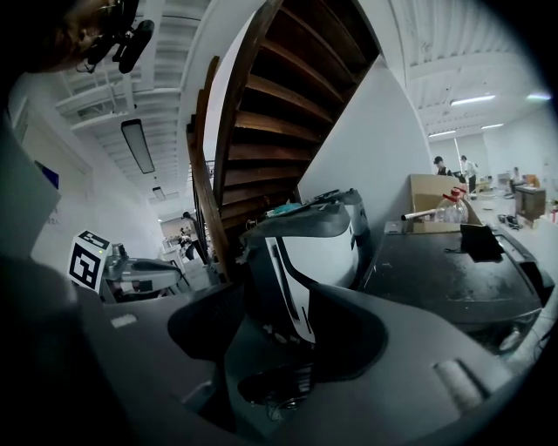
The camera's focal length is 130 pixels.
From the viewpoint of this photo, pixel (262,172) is 1434 millimetres away.
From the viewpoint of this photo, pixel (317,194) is 1832 millimetres away.
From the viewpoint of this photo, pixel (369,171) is 1265 millimetres away.
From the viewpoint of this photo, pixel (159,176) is 2360 millimetres away.
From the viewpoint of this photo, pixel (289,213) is 758 millimetres away.
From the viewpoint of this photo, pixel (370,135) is 1118 millimetres away.
